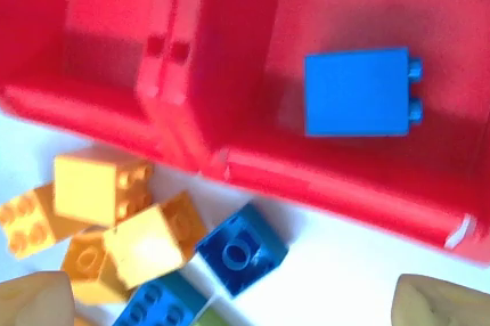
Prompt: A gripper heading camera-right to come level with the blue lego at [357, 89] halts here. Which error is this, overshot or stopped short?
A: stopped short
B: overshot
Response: A

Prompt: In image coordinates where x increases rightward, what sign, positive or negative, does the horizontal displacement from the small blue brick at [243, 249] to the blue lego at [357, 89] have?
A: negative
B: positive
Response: B

